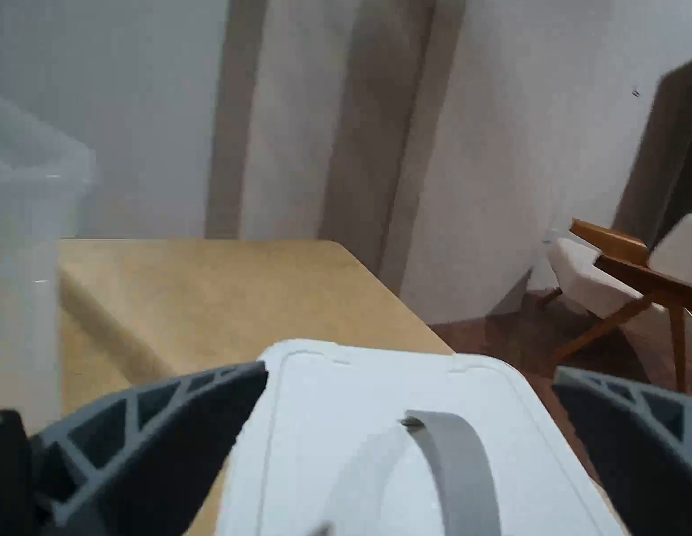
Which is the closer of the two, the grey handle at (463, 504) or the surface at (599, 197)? The grey handle at (463, 504).
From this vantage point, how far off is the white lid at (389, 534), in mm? 203 mm.
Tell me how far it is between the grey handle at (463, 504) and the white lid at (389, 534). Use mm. 46 mm.
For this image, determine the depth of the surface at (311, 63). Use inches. 57.1 in.
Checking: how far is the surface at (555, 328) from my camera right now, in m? 2.140 m.
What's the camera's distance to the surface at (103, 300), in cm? 37.1 cm.
